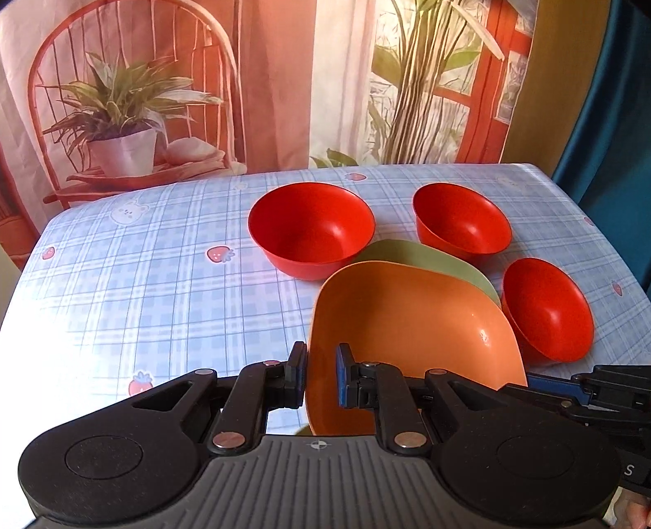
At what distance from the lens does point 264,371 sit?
9.1cm

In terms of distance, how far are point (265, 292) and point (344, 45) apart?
34.9cm

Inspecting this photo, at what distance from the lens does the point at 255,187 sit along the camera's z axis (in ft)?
1.207

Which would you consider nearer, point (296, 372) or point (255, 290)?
point (296, 372)

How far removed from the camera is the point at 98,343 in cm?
21.2

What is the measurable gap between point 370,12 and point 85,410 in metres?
0.545

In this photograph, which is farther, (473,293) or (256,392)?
(473,293)

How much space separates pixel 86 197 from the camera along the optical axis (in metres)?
0.450

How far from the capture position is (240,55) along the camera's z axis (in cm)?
33.8

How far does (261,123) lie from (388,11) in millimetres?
258

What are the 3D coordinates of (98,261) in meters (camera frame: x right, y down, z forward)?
(-0.250, -0.005, 0.274)

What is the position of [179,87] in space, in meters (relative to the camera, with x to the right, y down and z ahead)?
(-0.206, -0.254, 0.350)

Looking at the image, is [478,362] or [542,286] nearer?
[478,362]

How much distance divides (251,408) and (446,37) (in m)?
0.499

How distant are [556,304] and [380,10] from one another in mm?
418

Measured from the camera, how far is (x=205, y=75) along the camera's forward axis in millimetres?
348

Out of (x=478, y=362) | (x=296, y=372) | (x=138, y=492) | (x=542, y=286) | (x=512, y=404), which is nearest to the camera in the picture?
(x=138, y=492)

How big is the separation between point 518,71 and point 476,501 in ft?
1.907

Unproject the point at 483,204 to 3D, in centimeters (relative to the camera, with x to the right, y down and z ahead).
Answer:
(17.4, -6.7, 30.6)

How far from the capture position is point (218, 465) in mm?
48

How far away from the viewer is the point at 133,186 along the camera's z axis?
0.445 meters

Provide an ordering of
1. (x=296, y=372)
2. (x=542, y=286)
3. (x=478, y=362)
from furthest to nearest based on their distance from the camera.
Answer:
1. (x=542, y=286)
2. (x=478, y=362)
3. (x=296, y=372)

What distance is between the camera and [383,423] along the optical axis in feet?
0.208
